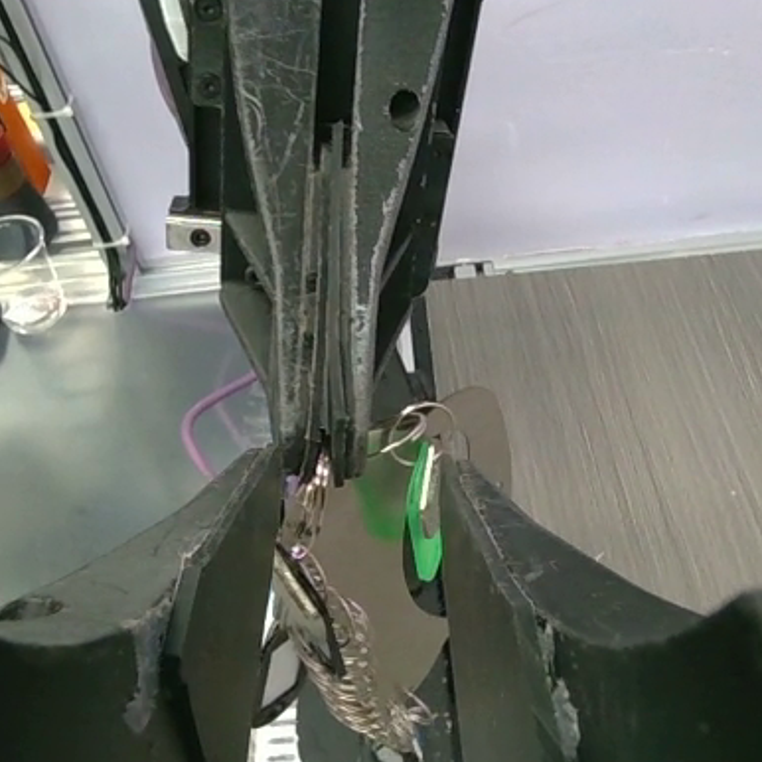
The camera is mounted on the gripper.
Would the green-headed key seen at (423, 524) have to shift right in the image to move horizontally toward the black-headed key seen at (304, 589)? No
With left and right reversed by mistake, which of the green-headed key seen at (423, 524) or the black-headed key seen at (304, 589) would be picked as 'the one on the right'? The black-headed key
